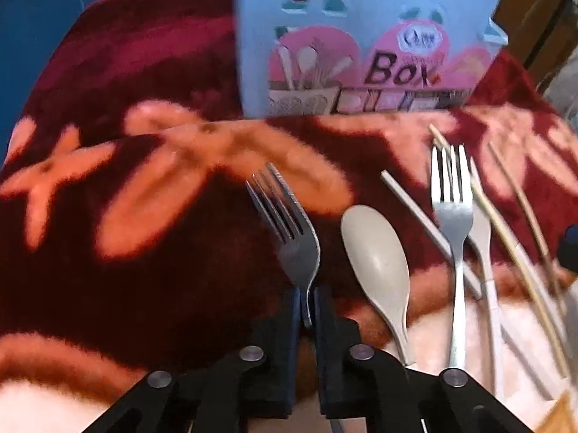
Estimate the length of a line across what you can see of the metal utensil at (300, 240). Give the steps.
Physical size ≈ 2.0 cm
Endpoints: (276, 251), (316, 234)
Size in pixels = √((316 − 276)² + (251 − 234)²) = 43 px
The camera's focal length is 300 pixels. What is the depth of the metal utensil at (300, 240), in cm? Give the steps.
Depth = focal length × physical size / size in pixels = 300 × 2.0 / 43 = 14.0 cm
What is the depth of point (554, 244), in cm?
16.2
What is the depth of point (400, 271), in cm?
13.1
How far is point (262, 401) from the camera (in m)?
0.064
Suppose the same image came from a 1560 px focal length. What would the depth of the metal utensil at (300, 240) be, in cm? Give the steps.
Depth = focal length × physical size / size in pixels = 1560 × 2.0 / 43 = 72.6 cm
